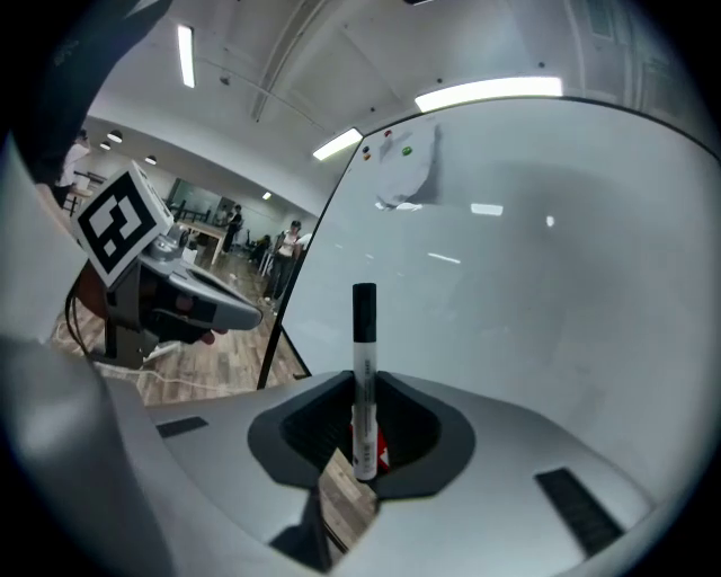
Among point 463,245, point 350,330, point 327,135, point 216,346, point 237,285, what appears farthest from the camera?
point 237,285

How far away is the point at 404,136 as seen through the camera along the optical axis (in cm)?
40.3

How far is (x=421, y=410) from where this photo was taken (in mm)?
63

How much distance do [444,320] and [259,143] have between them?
4236 mm

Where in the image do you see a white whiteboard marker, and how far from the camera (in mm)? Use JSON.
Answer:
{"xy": [364, 388], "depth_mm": 107}

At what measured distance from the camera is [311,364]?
45.2 cm

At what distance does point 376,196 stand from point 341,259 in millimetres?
198

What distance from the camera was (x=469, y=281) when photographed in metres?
0.233

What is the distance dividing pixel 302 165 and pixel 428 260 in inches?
161.92

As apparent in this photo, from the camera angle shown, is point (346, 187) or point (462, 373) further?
point (346, 187)

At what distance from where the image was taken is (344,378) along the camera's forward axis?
3.98 inches

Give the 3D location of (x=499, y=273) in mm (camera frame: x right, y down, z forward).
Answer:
(193, -21, 204)

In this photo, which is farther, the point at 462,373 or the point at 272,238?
the point at 272,238

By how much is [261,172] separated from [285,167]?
50.6 cm

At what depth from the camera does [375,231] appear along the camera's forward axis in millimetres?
399

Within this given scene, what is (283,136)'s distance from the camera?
8.509 feet

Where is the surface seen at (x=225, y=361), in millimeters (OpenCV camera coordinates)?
(-1244, 659, 1223)

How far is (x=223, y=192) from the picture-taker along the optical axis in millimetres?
3524
